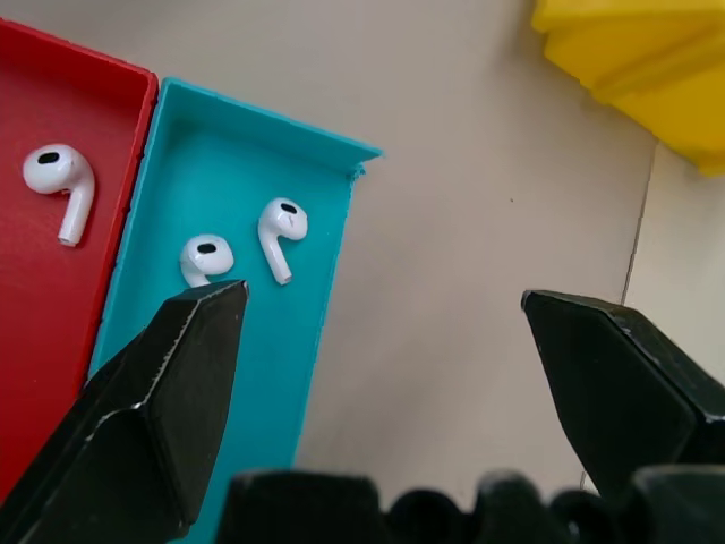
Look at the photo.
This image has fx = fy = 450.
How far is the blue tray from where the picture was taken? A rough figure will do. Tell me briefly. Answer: 17 cm, roughly.
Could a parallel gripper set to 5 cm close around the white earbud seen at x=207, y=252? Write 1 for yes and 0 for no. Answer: 1
